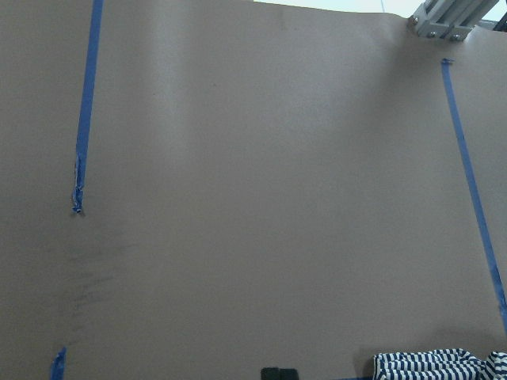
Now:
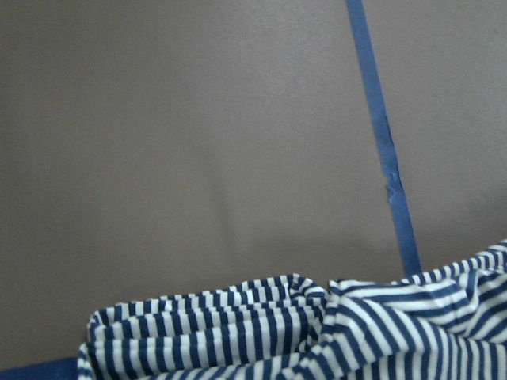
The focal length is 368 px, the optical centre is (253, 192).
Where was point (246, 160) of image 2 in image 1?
[430, 285]
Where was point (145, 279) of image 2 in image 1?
[387, 342]
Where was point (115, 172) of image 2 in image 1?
[371, 285]
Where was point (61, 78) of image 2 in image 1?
[346, 236]
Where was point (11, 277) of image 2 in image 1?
[329, 333]
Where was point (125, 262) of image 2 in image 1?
[378, 332]
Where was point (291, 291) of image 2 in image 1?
[459, 357]
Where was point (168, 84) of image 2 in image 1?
[393, 242]
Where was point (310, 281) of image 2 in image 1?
[469, 353]
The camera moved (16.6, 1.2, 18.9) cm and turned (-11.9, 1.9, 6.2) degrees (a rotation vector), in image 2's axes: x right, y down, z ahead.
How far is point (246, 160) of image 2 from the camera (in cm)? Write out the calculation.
Match in image 1: (430, 285)
Lens distortion: small
Corrected for the turn = (430, 285) rotated by (11.9, -1.9, -6.2) degrees = (416, 188)
Parallax in x = 416 − 246 = 170 px
Pixels from centre = 416 − 253 = 163 px
Depth = (focal length × move right − pixels from centre × move ahead) / parallax = (368 × 16.6 − 163 × 18.9) / 170 = (6108.8 − 3080.7) / 170 = 3028.1 / 170 = 17.8 cm
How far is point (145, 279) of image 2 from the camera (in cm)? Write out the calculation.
Match in image 1: (387, 342)
Lens distortion: small
Corrected for the turn = (387, 342) rotated by (11.9, -1.9, -6.2) degrees = (377, 244)
Parallax in x = 377 − 145 = 232 px
Pixels from centre = 377 − 253 = 124 px
Depth = (focal length × move right − pixels from centre × move ahead) / parallax = (368 × 16.6 − 124 × 18.9) / 232 = (6108.8 − 2343.6) / 232 = 3765.2 / 232 = 16.2 cm
